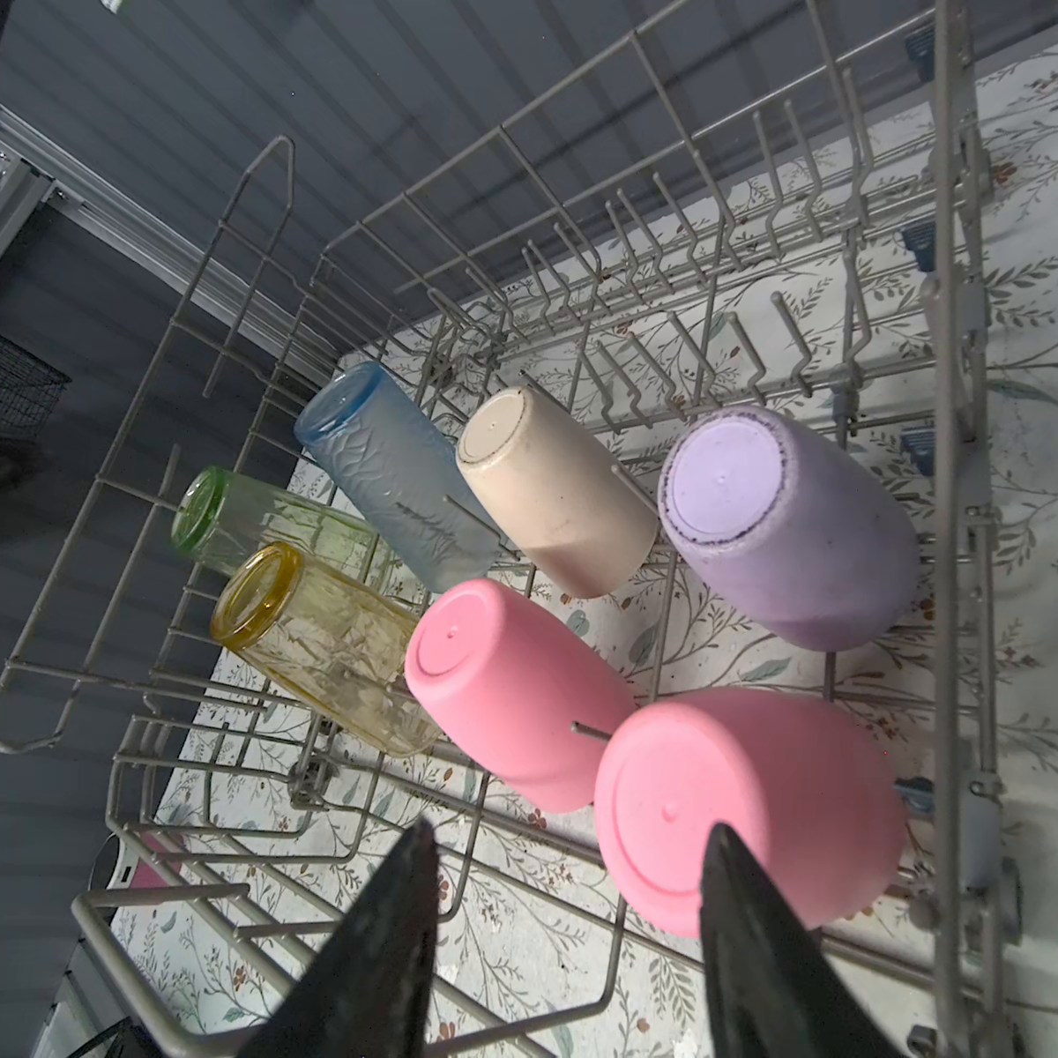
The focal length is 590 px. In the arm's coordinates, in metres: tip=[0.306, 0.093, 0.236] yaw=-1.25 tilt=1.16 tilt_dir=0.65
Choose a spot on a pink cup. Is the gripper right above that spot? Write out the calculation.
Pink cup: at (502, 674)
Going straight down, the gripper lands at: (882, 898)
Gap right in the picture ≈ -0.098 m
Gap up in the picture ≈ 0.075 m
Picture right, in the arm's axes = (cos(yaw), sin(yaw)) = (cos(-1.25), sin(-1.25)) = (0.315, -0.949)
Picture up, in the arm's axes = (-sin(yaw), cos(yaw)) = (0.949, 0.315)
Move = gap right × picture right + gap up × picture up = -0.098 × (0.315, -0.949) + 0.075 × (0.949, 0.315) = (0.040, 0.117) m
Goal = tip + move = (0.306, 0.093) + (0.040, 0.117) = (0.346, 0.210) m
Length of the move = √(0.040² + 0.117²) = 0.124 m
Lined up (within 0.02 m)? 0.124 ≥ 0.02, so no
